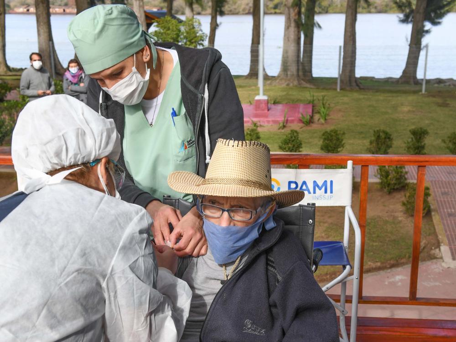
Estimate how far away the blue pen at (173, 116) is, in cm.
229.1
